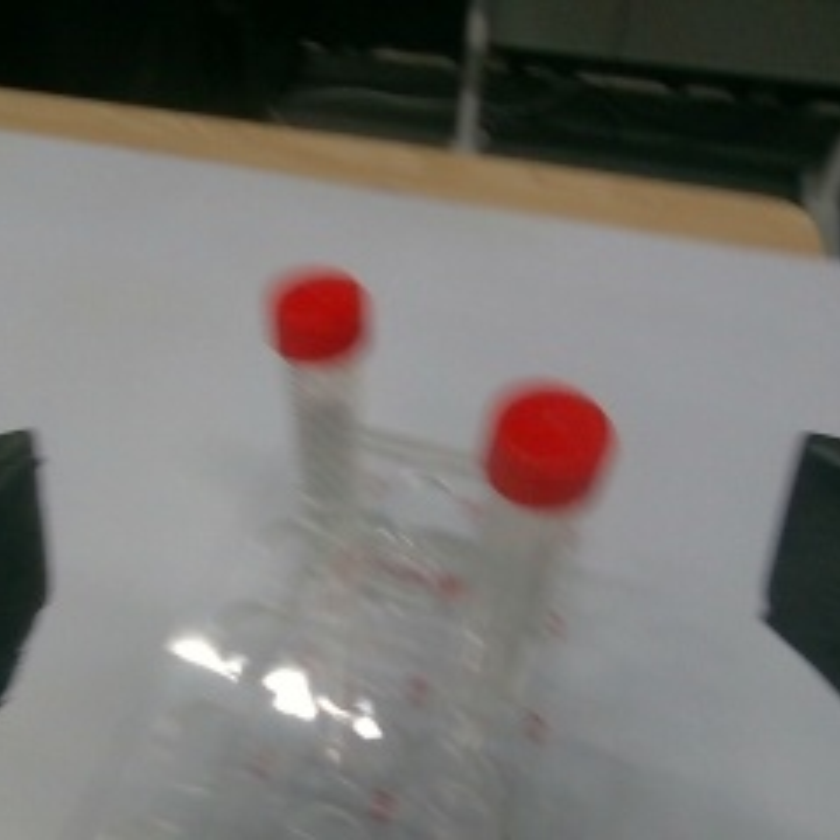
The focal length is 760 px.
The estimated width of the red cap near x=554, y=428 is 1.9cm.
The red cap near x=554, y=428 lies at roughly 12.7cm from the camera.
